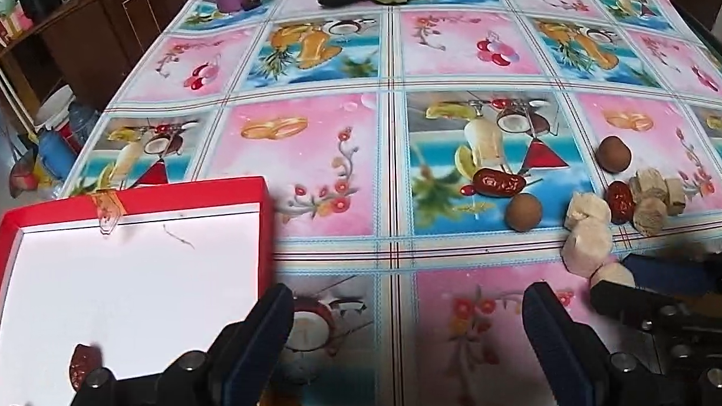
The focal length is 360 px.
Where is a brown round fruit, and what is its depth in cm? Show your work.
Position in the image: (523, 211)
Edge pixels: (511, 228), (536, 197)
Apparent size = √((536 - 511)² + (228 - 197)²) = 40 px
Actual size ≈ 2.1 cm
Distance from the camera = focal length · actual size / apparent size = 360 · 2.1 / 40 = 18.9 cm
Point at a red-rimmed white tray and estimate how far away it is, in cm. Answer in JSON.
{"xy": [182, 267], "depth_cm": 17.6}
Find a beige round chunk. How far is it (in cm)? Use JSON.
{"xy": [585, 251], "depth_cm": 16.3}
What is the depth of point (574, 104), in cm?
26.3
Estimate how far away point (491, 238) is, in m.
0.194
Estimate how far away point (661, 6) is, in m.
0.409
